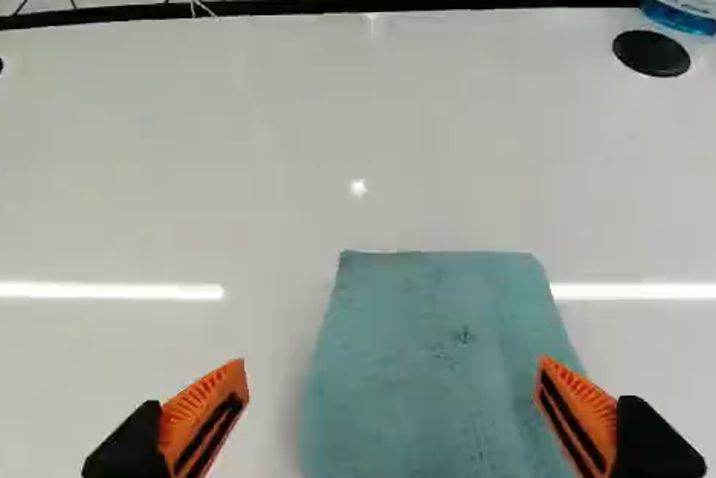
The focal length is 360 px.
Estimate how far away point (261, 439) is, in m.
0.248
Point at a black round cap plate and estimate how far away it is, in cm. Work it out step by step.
Position in the image: (649, 52)
Edge pixels: (615, 41), (688, 66)
Apparent size = √((688 - 615)² + (66 - 41)²) = 77 px
Actual size ≈ 8.8 cm
Distance from the camera = focal length · actual size / apparent size = 360 · 8.8 / 77 = 41.1 cm
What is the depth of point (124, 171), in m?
0.355
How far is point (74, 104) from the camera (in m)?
0.398
